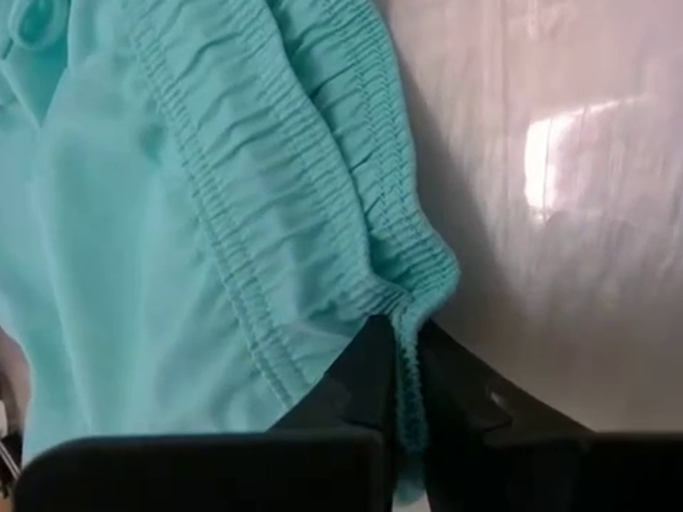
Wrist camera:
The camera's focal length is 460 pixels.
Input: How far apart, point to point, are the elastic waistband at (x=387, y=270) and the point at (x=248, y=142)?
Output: about 2.1 inches
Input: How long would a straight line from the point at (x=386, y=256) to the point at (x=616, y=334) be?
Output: about 2.2 inches
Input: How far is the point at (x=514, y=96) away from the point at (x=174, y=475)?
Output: about 4.2 inches
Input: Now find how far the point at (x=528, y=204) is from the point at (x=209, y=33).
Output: about 4.1 inches
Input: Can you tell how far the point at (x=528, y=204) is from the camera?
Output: about 4.4 inches
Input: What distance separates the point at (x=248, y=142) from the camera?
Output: about 5.2 inches
